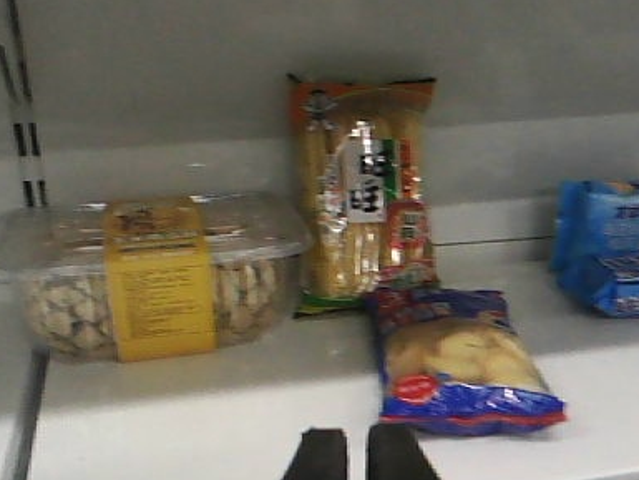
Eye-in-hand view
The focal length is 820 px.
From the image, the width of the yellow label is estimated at 7.2 cm.
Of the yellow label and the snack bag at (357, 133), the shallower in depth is the yellow label.
